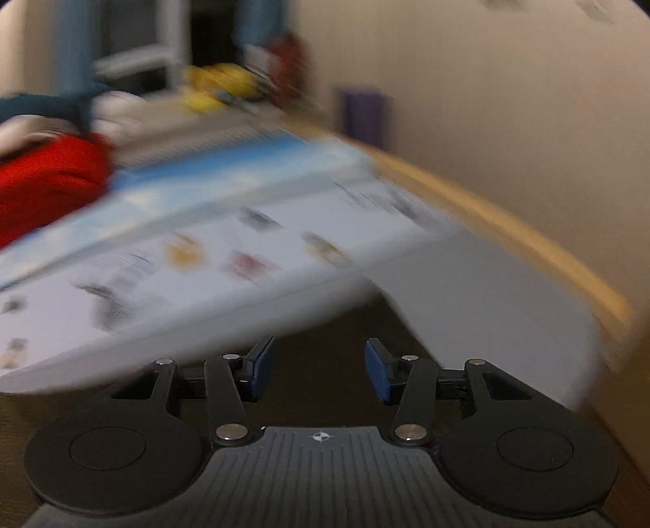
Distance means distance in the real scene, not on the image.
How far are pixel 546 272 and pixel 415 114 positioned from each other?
3.011 ft

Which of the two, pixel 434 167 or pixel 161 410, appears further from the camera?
pixel 434 167

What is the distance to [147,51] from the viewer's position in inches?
55.46

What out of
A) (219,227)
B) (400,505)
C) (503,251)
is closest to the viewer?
(400,505)

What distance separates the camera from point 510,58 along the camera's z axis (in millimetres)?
638

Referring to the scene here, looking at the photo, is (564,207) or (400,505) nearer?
(400,505)

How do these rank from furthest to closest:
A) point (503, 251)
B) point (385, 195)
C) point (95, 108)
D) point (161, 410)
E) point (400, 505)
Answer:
1. point (95, 108)
2. point (385, 195)
3. point (503, 251)
4. point (161, 410)
5. point (400, 505)

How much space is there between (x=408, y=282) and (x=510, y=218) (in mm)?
301

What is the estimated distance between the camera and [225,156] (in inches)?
39.96

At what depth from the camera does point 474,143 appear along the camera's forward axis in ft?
2.97

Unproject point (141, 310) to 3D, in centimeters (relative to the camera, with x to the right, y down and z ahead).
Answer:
(-27.1, 5.5, 39.7)

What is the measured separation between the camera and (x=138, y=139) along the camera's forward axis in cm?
108.4

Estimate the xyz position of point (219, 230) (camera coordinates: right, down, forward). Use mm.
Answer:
(-206, -88, 582)

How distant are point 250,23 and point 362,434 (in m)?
2.13

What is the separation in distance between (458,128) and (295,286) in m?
0.92

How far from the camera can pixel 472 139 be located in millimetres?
904

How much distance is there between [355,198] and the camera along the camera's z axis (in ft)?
2.24

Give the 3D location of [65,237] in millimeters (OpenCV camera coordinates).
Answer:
(-692, -98, 598)

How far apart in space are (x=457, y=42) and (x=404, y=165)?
60.6 cm

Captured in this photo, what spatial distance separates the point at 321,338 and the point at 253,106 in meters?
1.29

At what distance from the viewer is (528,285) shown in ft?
1.37

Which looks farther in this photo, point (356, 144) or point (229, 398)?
point (356, 144)

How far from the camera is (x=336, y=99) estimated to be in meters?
1.23
